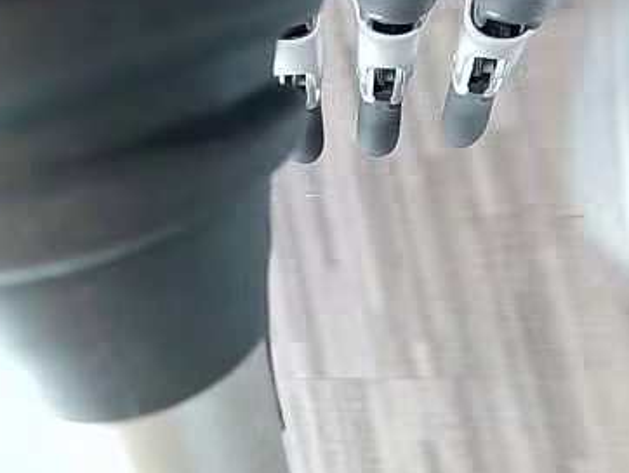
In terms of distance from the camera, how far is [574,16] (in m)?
0.554

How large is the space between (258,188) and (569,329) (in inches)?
25.76

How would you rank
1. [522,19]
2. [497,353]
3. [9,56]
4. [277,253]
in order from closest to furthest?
[9,56] < [522,19] < [497,353] < [277,253]

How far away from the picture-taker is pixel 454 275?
715mm

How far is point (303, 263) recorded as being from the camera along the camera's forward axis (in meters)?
0.892

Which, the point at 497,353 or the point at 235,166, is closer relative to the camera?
the point at 235,166

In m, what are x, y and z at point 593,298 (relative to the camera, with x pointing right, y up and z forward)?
(0.326, -0.072, 0.601)

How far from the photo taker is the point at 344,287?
2.765ft

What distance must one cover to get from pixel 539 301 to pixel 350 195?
31.2 cm

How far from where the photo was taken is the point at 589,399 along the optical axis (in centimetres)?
62.5

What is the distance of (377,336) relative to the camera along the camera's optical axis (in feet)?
2.682

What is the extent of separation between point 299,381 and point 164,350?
914 mm

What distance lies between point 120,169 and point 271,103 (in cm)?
2.0

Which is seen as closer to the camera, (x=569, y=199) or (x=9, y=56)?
(x=9, y=56)

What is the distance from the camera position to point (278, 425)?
0.083 meters

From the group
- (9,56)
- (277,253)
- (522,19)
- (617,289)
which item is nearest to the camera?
(9,56)

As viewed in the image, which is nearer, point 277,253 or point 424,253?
point 424,253

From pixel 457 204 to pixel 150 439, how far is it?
664mm

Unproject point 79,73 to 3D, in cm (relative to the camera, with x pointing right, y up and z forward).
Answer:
(-2.1, 1.5, 4.8)

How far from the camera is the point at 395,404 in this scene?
2.679 feet

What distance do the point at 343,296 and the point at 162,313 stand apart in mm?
794

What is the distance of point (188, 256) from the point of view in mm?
62

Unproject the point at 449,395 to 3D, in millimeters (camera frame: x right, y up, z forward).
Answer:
(193, -226, 755)
